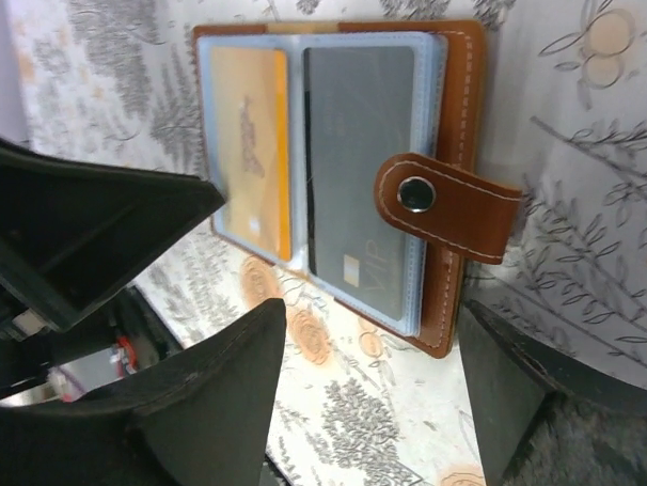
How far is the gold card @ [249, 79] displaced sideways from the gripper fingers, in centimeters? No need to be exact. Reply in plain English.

Compared with the fingertips, the gold card @ [249, 79] sits off to the side by 5 centimeters left.

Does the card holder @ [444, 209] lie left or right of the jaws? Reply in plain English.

In the photo, the card holder @ [444, 209] is found to the right of the gripper.

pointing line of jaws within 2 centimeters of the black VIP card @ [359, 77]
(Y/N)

N

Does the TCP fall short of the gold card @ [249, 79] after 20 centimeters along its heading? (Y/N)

N

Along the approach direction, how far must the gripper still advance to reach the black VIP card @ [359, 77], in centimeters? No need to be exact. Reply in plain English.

The forward distance from the fingertips along the gripper's axis to the black VIP card @ [359, 77] is 5 centimeters.

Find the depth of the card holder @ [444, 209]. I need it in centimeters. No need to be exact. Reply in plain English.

The card holder @ [444, 209] appears at a camera distance of 12 centimeters.

